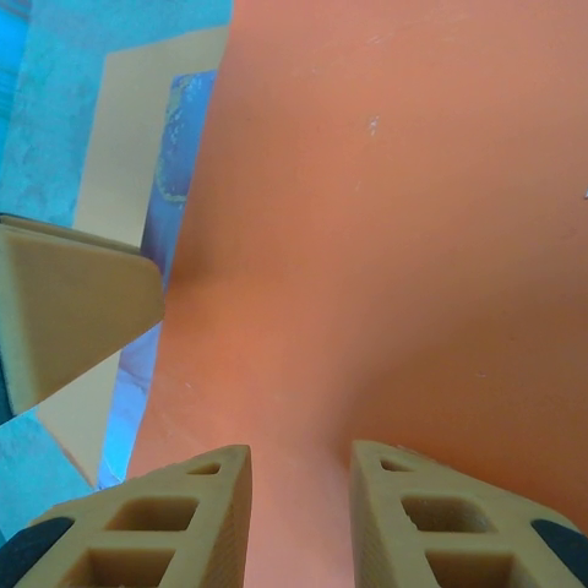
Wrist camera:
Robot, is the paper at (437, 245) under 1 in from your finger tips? No
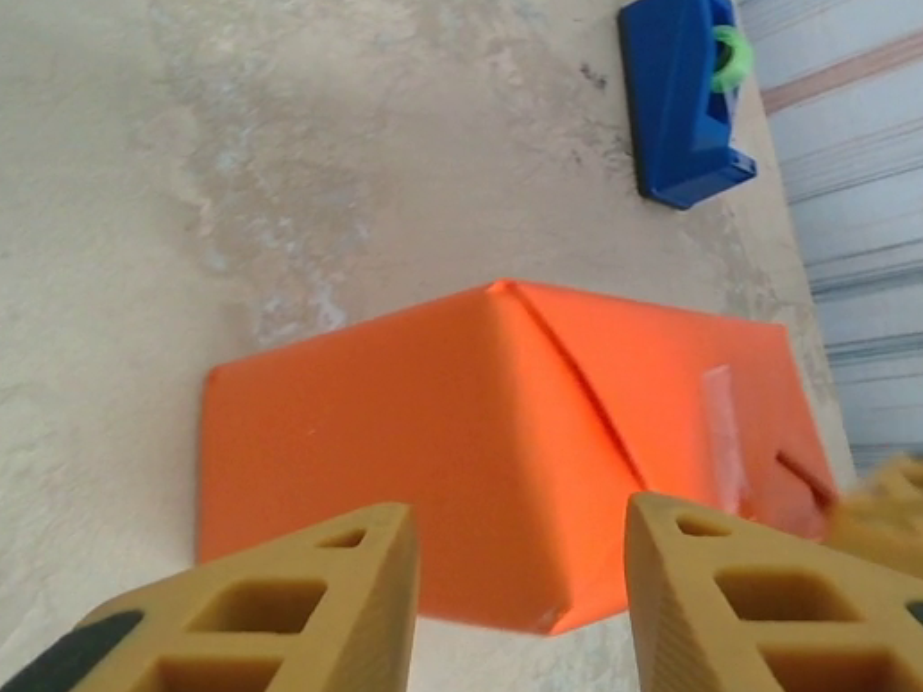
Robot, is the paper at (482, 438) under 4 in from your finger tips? Yes
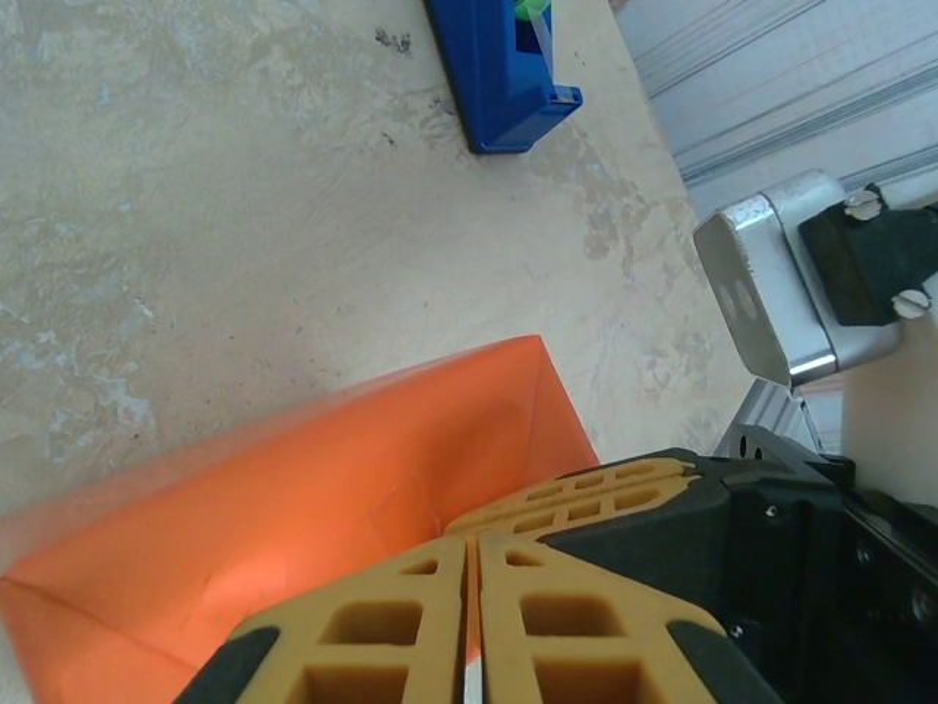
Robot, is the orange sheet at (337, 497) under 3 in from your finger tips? Yes
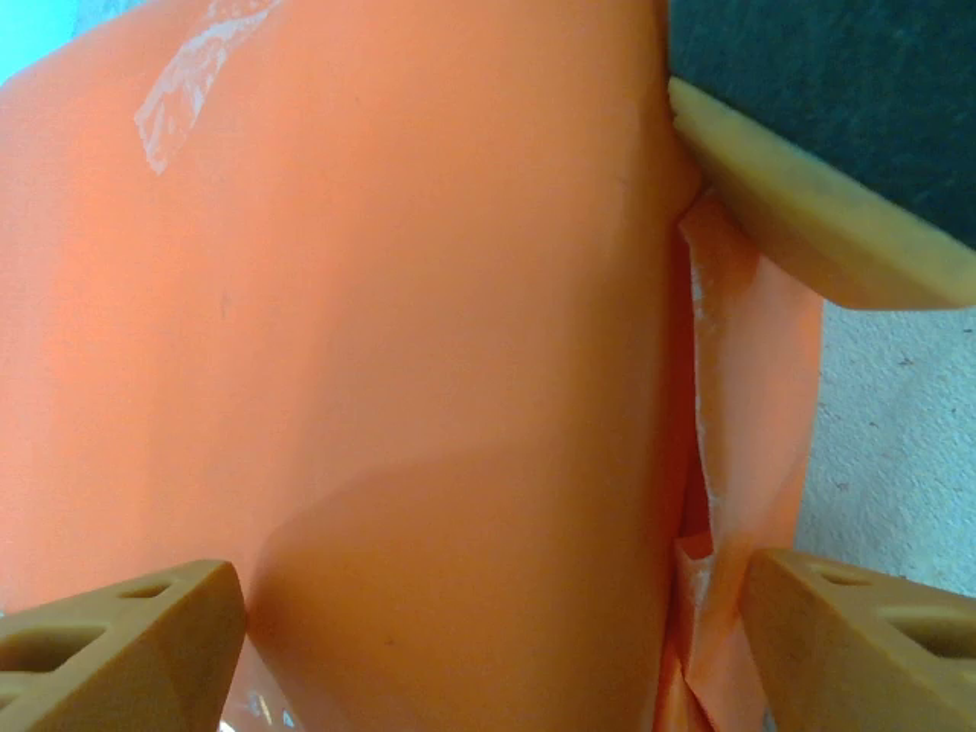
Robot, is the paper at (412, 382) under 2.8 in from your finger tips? Yes
